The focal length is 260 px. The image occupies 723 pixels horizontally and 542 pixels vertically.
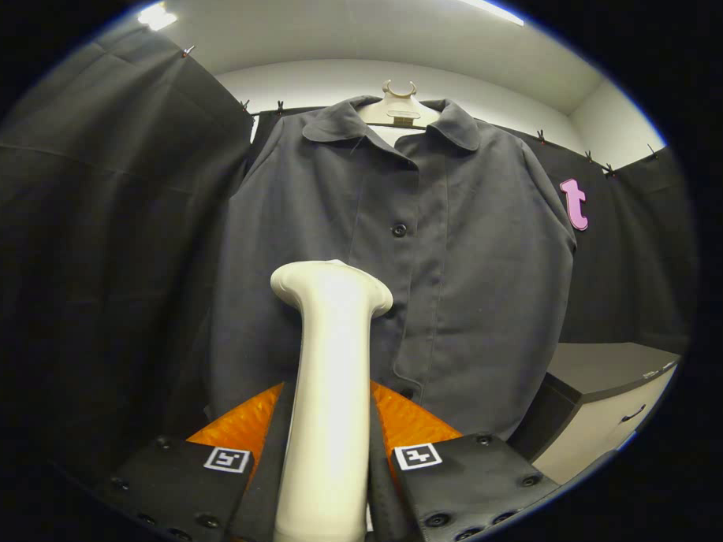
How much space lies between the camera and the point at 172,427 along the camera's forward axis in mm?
621

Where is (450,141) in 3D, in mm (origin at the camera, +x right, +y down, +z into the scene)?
(125, -197, 292)

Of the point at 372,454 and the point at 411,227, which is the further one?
the point at 411,227

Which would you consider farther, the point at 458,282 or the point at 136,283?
the point at 136,283

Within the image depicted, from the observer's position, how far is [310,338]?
4.80 inches

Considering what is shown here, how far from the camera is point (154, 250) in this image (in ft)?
2.05

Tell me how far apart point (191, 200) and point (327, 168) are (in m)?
0.78

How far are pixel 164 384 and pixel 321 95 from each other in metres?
2.52

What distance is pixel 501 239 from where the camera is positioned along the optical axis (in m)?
0.28

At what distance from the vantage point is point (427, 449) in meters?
0.07

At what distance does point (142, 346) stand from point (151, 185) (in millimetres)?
595

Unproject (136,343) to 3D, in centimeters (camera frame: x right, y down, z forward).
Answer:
(-68.0, 25.4, 54.0)

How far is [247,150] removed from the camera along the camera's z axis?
1.19m

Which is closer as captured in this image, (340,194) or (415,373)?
(415,373)

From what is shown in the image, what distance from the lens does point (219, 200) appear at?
3.286 ft

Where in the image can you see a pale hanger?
[399,108]

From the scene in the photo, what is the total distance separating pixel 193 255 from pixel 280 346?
0.81 m

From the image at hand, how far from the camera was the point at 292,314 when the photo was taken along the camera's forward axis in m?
0.28
